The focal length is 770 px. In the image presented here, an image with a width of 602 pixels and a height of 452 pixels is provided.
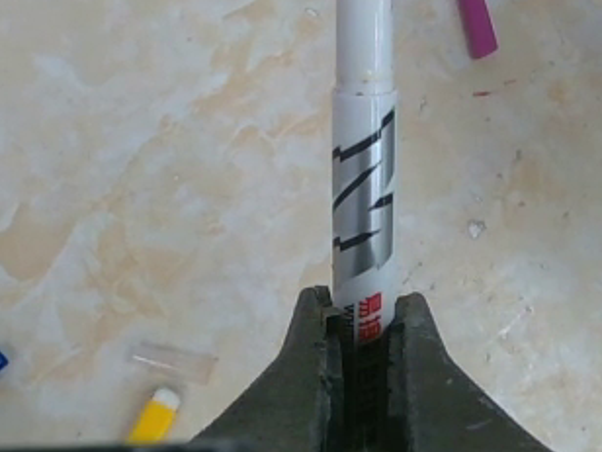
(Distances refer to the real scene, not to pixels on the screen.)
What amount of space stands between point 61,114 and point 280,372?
269mm

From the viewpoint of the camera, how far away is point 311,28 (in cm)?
36.4

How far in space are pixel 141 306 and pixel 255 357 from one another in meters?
0.053

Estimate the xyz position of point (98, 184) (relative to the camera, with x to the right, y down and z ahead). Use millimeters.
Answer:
(-87, -18, 340)

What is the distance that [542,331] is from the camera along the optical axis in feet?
1.172

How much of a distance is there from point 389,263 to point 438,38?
0.278 m

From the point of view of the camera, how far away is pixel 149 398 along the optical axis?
329 mm

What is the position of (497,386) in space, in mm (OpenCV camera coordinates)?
(92, 75, 350)

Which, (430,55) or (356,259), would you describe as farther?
(430,55)

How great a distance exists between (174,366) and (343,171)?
238mm

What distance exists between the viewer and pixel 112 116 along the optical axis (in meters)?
0.345

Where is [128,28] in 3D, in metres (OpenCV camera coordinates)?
(-0.078, -0.089, 0.352)

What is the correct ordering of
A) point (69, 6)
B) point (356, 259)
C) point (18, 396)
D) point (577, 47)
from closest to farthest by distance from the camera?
point (356, 259) → point (18, 396) → point (69, 6) → point (577, 47)

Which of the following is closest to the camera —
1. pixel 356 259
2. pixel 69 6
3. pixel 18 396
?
pixel 356 259

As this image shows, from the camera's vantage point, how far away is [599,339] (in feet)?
1.183

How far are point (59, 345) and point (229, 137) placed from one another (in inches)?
4.52

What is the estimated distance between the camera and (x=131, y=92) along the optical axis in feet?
1.141

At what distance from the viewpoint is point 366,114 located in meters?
0.108

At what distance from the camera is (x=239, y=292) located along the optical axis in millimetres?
341

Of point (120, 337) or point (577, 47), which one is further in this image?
point (577, 47)

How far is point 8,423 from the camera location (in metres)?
0.321

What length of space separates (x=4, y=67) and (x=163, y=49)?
6.8cm

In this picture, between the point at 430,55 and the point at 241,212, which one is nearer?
the point at 241,212
